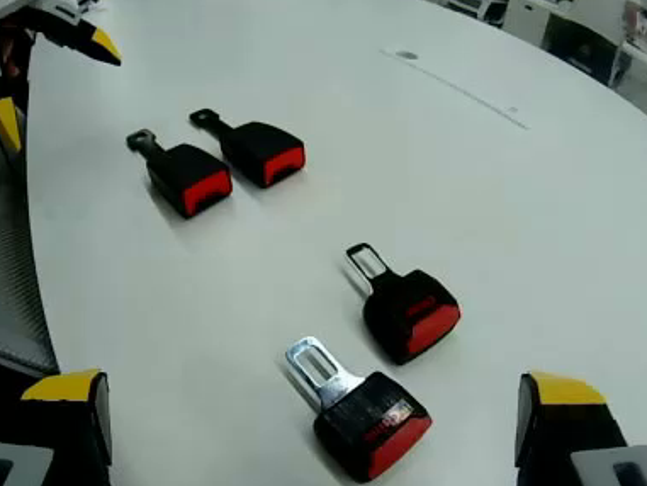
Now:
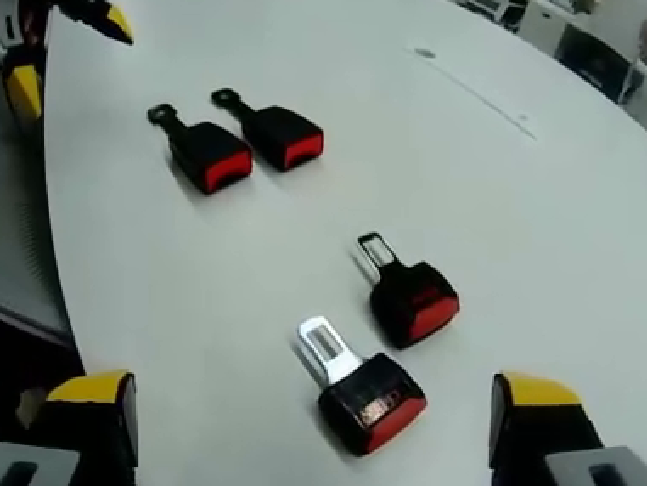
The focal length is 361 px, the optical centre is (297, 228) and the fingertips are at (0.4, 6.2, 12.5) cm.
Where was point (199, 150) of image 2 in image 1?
[176, 173]
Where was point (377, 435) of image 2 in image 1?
[380, 460]
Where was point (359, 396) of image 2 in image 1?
[357, 420]
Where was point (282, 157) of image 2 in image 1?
[262, 173]
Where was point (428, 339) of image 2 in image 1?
[428, 352]
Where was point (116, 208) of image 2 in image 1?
[96, 237]
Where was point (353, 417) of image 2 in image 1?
[353, 443]
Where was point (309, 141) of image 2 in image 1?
[289, 155]
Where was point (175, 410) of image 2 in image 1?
[164, 438]
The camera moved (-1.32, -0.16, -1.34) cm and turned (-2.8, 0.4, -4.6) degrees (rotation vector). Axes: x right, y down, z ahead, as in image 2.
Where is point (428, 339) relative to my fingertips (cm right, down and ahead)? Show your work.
In image 1: (428, 352)
Lens distortion: significant, but it mostly cancels in the depth
Without the rotation = (428, 352) rotated by (2.8, -0.4, 4.6) degrees = (414, 342)
Shift in x = 414 - 428 = -14 px
Pixels from centre = 414 - 297 = 117 px
Depth = (focal length * move right - pixels from centre * move ahead) / shift = (361 * (-1.32) - 117 * (-1.34)) / (-14) = (-476.52 - (-156.78)) / (-14) = -319.74 / (-14) = 22.8 cm
Right of the camera ~ 9.0 cm
Down from the camera ~ 7.7 cm
Offset = (right, down, depth) - fingertips = (9.0, 7.7, 22.8) - (0.4, 6.2, 12.5) = (8.6, 1.5, 10.3) cm
Between the fingers? no
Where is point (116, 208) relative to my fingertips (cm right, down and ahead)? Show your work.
In image 1: (96, 237)
Lens distortion: too large to triangulate
Estimated depth ~ 27.9 cm
Right of the camera ~ -15.4 cm
Down from the camera ~ -1.7 cm
Offset = (right, down, depth) - fingertips = (-15.4, -1.7, 27.9) - (0.4, 6.2, 12.5) = (-15.8, -7.9, 15.4) cm
Between the fingers? no
